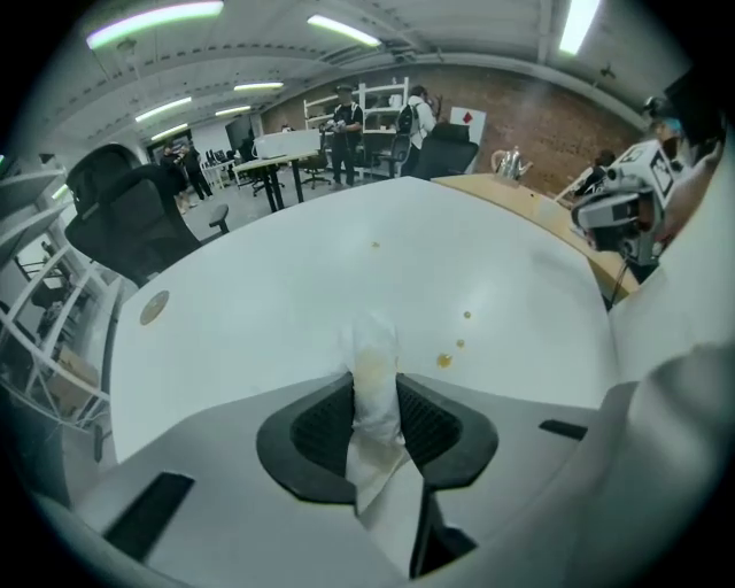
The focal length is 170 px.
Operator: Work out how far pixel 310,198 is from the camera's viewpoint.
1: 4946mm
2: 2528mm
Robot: 2
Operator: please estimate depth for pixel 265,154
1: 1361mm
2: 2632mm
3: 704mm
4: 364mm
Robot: 1
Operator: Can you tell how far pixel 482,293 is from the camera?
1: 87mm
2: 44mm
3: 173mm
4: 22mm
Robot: 3
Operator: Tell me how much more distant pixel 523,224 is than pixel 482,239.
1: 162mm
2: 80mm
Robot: 2
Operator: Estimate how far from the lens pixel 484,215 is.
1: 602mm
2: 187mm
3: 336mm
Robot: 3
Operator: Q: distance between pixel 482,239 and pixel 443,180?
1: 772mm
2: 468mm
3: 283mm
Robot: 2
